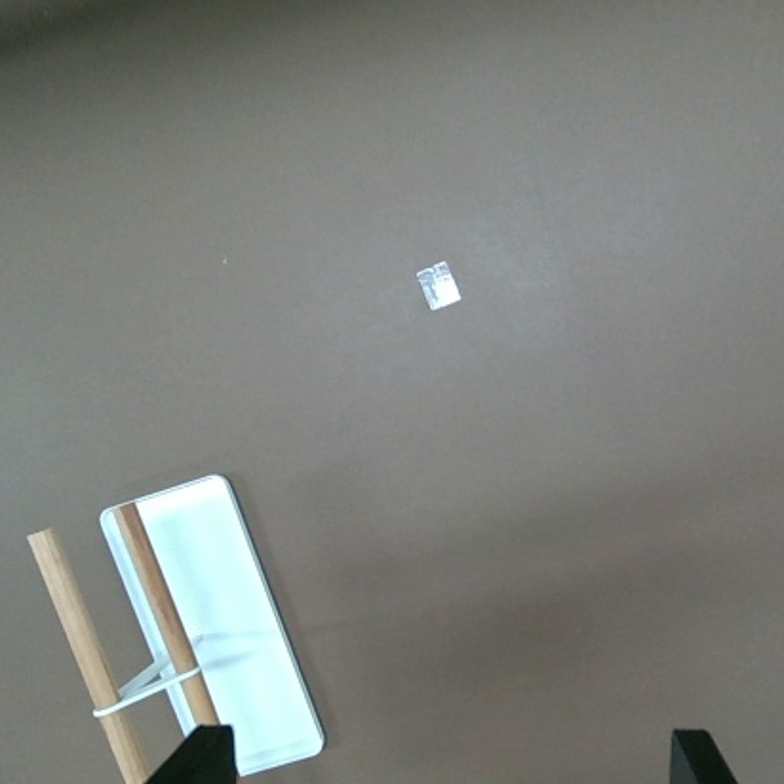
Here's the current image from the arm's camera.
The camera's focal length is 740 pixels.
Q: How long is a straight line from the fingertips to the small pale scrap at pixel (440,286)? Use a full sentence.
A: Right now, the small pale scrap at pixel (440,286) is 43.7 centimeters from the gripper tips.
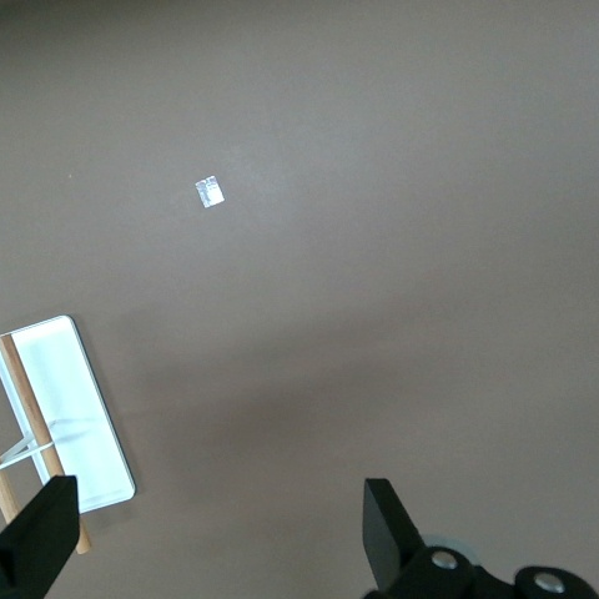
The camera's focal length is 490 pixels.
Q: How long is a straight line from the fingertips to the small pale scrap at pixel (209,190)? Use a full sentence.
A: Right now, the small pale scrap at pixel (209,190) is 43.8 centimeters from the gripper tips.
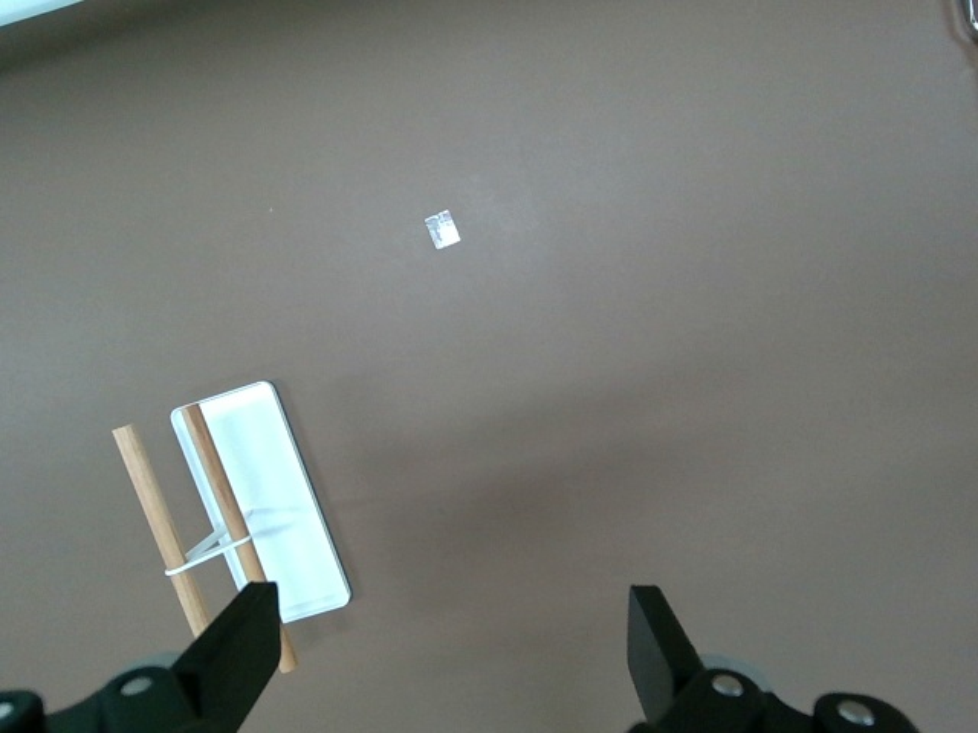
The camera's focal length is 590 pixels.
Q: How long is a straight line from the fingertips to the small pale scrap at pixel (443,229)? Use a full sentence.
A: Right now, the small pale scrap at pixel (443,229) is 43.7 centimeters from the gripper tips.
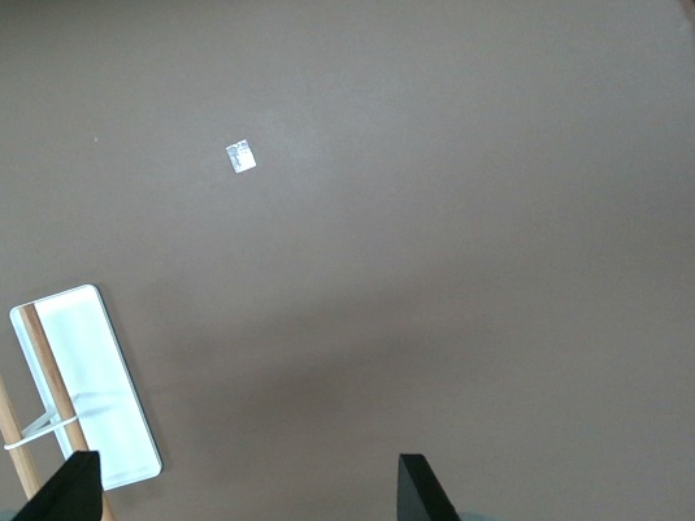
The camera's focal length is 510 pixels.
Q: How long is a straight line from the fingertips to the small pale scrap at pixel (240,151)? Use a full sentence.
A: Right now, the small pale scrap at pixel (240,151) is 43.9 centimeters from the gripper tips.
